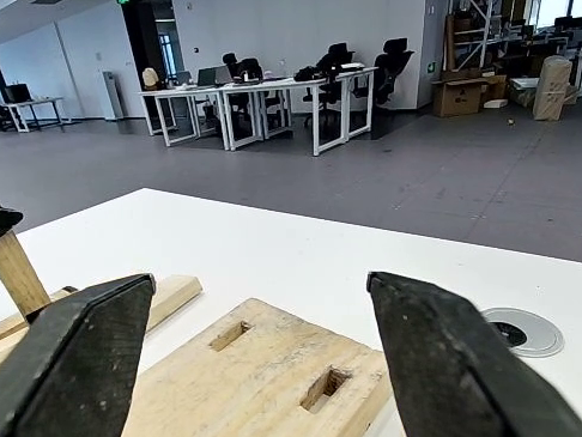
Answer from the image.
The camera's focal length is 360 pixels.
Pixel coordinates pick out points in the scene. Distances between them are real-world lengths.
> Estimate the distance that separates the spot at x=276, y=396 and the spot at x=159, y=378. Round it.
9 cm.
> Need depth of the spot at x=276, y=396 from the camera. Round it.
21 cm.
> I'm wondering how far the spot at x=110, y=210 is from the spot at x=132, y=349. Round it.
69 cm.
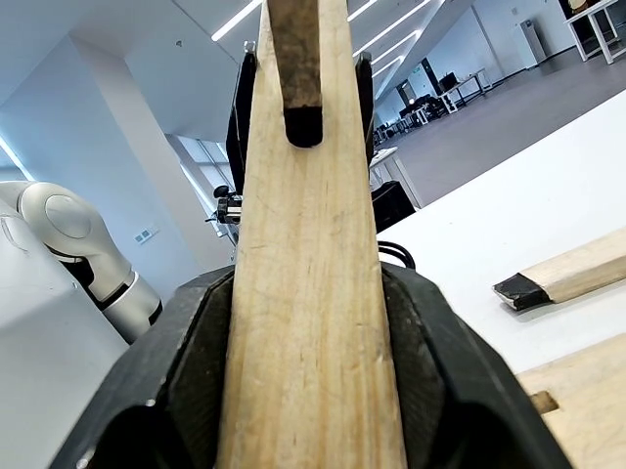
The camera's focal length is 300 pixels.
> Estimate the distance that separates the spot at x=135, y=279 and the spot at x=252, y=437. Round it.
33 cm.
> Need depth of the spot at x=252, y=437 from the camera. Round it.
6 cm.
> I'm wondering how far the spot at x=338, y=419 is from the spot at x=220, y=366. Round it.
3 cm.
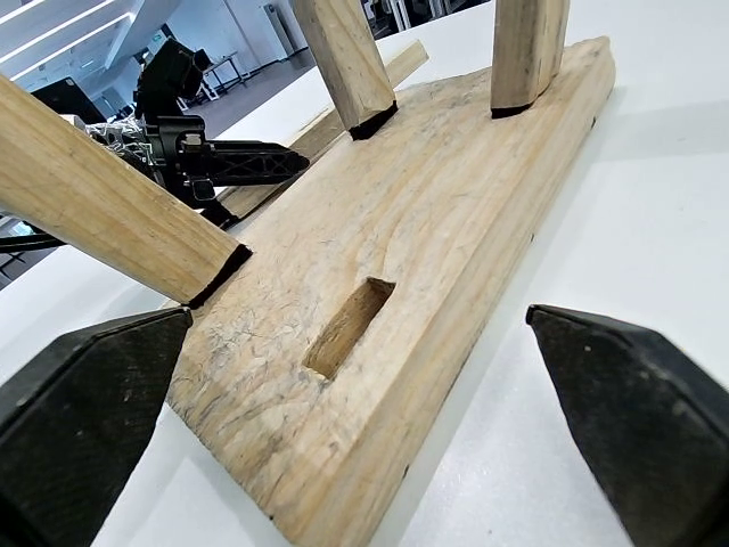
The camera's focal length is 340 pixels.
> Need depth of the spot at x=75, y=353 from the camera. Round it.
7 cm.
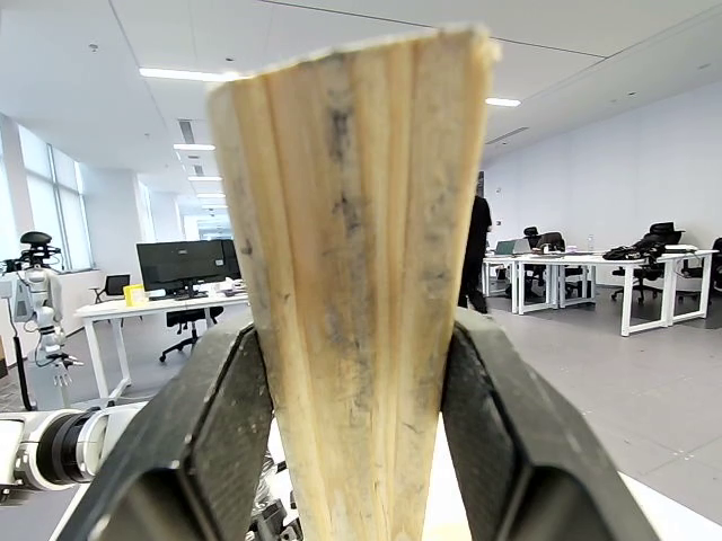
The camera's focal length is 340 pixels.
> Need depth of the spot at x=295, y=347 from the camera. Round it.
7 cm.
